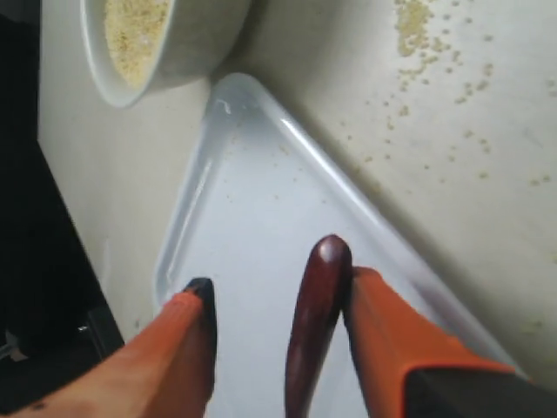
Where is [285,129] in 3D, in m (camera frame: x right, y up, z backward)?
(0.004, 0.027, -0.189)

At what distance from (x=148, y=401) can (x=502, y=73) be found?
4.57 inches

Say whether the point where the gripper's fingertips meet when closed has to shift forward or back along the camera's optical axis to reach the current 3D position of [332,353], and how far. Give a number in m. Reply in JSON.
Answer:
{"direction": "forward", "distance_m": 0.058}

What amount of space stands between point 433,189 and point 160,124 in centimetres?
21.8

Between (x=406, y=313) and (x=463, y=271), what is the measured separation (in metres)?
0.049

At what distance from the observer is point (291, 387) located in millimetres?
117

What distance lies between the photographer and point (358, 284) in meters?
0.107

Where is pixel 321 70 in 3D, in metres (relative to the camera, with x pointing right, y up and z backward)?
(0.018, 0.049, -0.176)

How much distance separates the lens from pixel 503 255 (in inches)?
4.80

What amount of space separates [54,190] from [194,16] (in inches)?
21.84

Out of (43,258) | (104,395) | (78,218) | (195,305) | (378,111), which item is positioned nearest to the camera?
(104,395)

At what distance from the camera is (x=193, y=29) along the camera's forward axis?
0.551 ft

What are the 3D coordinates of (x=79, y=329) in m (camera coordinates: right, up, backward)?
(-0.192, -0.134, -0.420)

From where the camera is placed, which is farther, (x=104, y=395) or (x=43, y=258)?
(x=43, y=258)

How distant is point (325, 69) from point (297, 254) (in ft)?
0.264

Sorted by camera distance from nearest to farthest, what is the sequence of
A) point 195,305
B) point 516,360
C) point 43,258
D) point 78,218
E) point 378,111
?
1. point 195,305
2. point 516,360
3. point 378,111
4. point 78,218
5. point 43,258

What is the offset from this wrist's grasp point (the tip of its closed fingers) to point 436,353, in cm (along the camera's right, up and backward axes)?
(2.7, 0.5, 4.3)

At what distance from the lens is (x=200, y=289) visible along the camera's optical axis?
106 mm

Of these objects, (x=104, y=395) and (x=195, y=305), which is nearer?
(x=104, y=395)

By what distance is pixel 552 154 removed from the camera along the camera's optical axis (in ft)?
0.361

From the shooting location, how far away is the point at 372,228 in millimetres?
156

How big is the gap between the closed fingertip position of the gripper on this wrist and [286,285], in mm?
80

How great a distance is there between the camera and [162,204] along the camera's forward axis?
313 millimetres

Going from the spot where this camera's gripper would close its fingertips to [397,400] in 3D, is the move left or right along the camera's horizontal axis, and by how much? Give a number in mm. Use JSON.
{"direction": "right", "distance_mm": 20}

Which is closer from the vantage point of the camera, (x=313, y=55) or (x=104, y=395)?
(x=104, y=395)

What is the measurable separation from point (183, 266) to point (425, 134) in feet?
0.653

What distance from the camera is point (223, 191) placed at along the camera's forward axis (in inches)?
9.45
